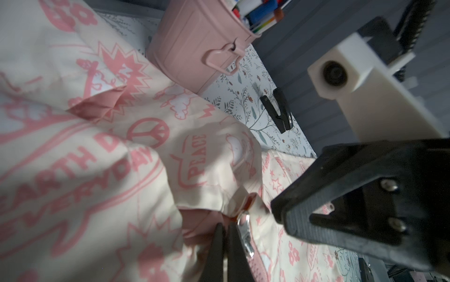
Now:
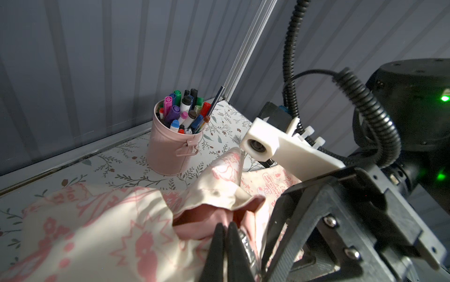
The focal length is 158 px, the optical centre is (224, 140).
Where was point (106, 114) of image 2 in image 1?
out of view
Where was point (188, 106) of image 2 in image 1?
out of view
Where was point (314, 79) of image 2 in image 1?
hidden
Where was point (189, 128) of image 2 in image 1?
[246, 18]
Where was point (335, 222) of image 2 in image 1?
moved
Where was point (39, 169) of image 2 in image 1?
out of view
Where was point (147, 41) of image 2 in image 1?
out of view
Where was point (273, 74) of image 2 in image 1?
[318, 22]
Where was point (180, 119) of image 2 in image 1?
out of view
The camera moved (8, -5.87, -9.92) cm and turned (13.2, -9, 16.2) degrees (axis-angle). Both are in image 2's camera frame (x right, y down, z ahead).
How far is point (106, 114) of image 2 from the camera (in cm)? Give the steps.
Match in image 1: out of view, so can't triangulate
Estimated depth ~ 31.3 cm
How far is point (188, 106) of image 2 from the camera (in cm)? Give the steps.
Match in image 1: out of view, so can't triangulate
Estimated depth ~ 26.9 cm
